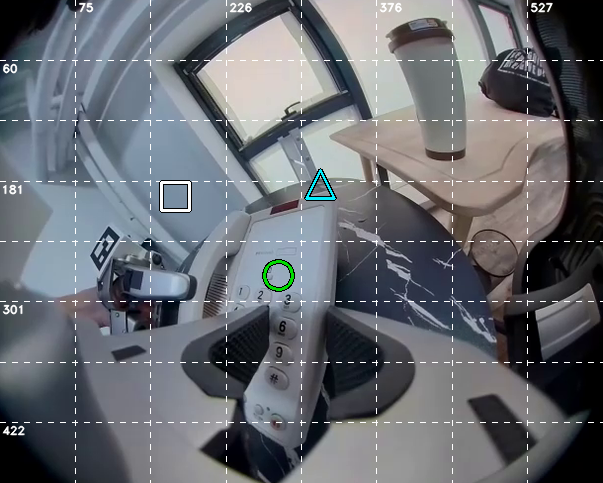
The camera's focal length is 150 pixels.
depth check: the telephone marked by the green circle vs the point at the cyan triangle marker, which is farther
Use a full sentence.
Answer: Of the telephone marked by the green circle and the point at the cyan triangle marker, the more remote from the camera is the point at the cyan triangle marker.
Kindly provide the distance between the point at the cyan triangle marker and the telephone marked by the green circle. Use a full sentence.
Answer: The point at the cyan triangle marker and the telephone marked by the green circle sit about 29.6 cm from each other.
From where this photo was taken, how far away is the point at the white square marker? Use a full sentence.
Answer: Relative to the camera, the point at the white square marker sits at a depth of 82.9 cm.
